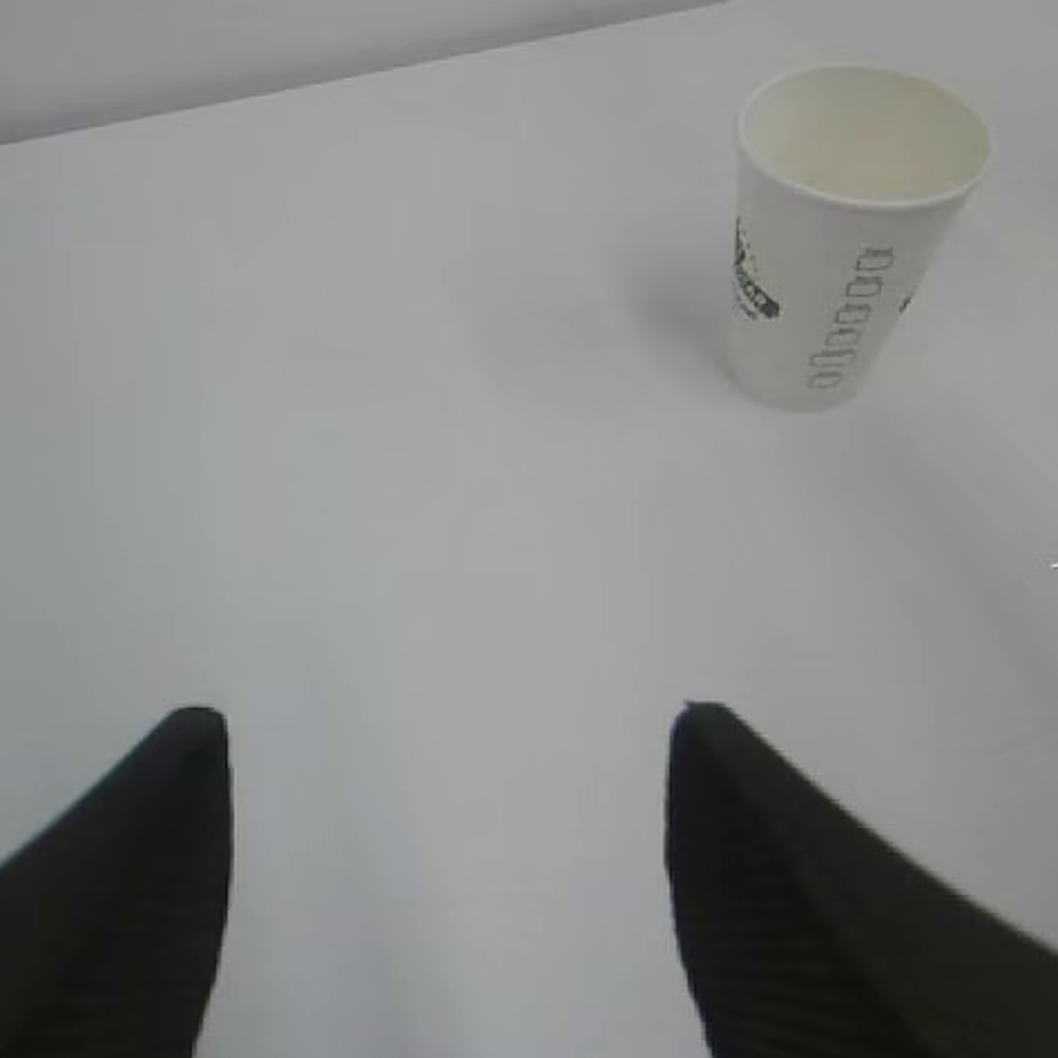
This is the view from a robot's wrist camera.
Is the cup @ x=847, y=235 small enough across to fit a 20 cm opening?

yes

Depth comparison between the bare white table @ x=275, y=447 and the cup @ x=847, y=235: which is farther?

the bare white table

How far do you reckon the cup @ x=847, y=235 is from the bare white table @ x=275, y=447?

roughly 238 mm

